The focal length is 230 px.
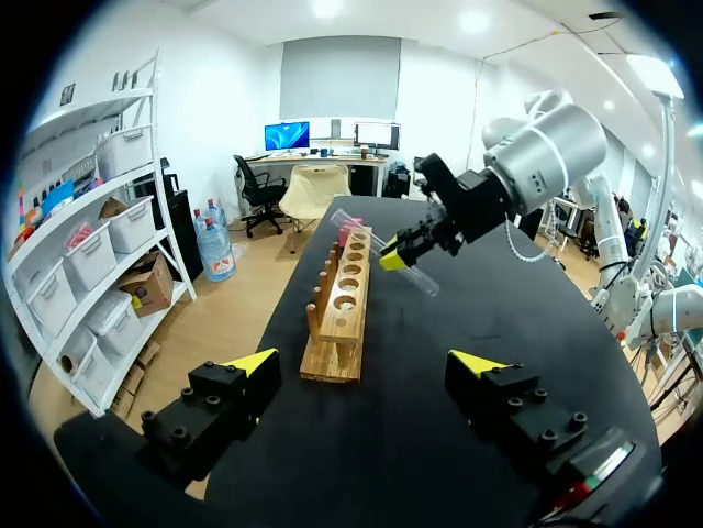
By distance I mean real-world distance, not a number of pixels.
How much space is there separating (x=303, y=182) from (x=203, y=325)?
1424 millimetres

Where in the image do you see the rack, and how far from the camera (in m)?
(342, 303), 0.239 m

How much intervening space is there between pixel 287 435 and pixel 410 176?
9.411 ft

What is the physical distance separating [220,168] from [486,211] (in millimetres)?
2743

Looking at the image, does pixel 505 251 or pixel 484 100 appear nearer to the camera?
pixel 505 251

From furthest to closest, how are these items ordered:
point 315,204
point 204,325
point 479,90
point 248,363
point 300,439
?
point 479,90
point 315,204
point 204,325
point 300,439
point 248,363

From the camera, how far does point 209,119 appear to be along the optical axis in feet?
5.307

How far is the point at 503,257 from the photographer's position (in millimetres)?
517

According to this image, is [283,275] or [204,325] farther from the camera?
[283,275]

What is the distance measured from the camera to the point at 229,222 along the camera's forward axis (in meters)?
2.484

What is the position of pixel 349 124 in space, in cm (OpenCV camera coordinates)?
(-15.9, -183.5, 254.1)

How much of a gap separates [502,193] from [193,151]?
2494 millimetres

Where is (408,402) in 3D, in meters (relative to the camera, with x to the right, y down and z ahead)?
(0.050, 0.145, 0.219)

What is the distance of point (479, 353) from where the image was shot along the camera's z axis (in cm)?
27.4

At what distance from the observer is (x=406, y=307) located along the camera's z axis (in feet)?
1.164

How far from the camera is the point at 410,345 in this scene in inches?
11.37

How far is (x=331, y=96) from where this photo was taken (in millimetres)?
2317

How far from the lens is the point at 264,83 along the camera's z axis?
7.072 ft

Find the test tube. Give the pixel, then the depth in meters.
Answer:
(423, 282), 0.344 meters

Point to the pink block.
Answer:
(349, 224)
